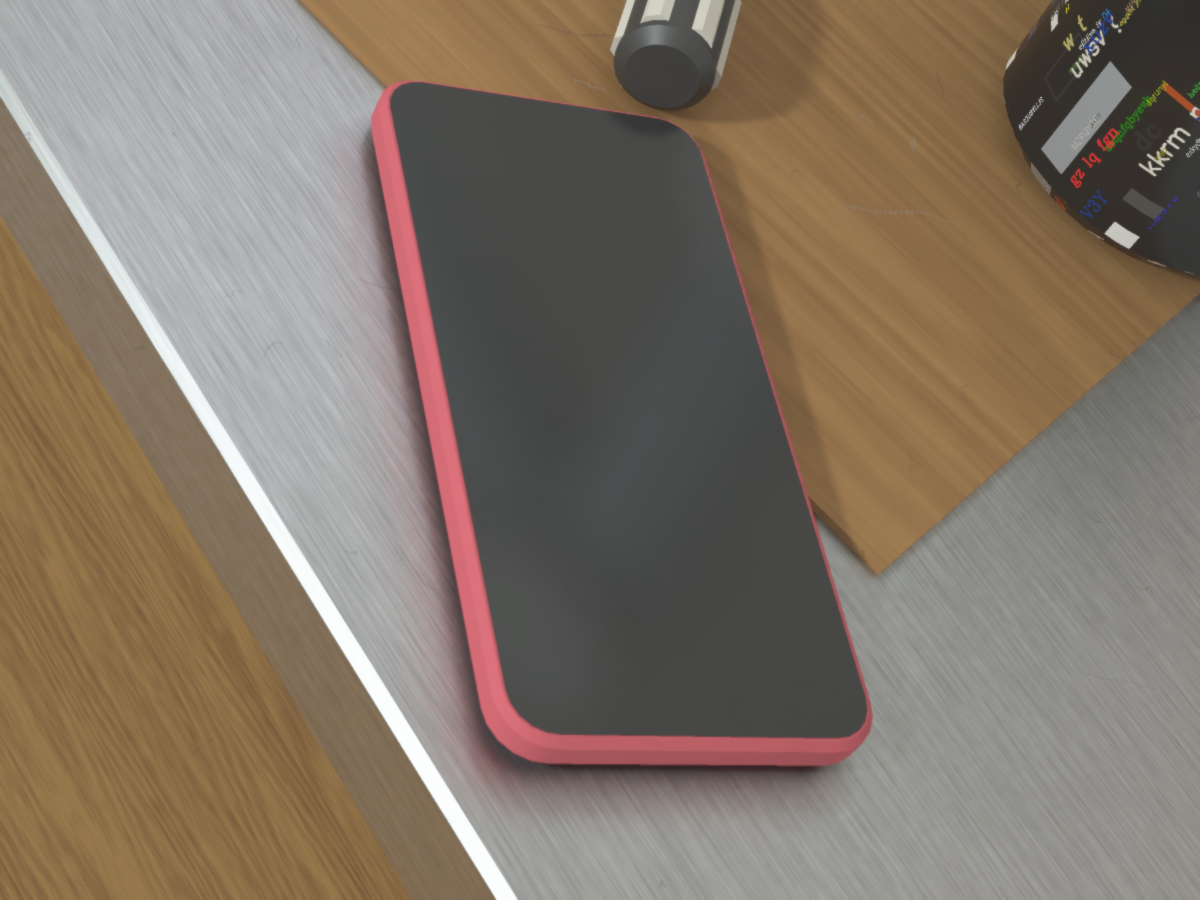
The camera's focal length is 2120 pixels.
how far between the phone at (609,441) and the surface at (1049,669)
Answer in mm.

I get 103mm.

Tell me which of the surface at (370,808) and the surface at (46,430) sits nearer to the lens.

the surface at (370,808)

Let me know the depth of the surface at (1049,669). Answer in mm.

I'd say 429mm.

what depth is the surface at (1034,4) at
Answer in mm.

I'd estimate 573mm.

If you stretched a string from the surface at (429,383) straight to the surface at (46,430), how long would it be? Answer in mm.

Just about 1153mm.

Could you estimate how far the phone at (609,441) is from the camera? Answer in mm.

Close to 404mm.

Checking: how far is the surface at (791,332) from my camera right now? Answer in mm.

Maybe 455mm.

